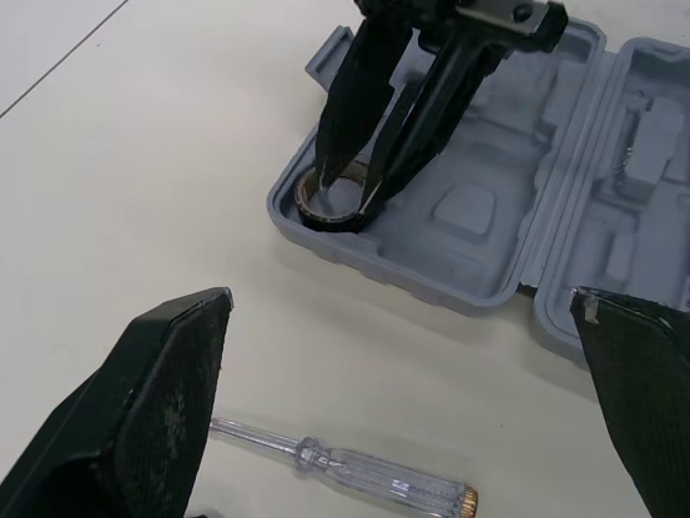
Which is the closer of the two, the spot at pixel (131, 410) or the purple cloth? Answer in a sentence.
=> I can't answer that: there isn't a purple cloth in the photo.
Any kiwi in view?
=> no
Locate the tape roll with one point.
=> (333, 210)
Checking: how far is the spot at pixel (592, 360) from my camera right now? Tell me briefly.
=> 9.3 centimetres, roughly.
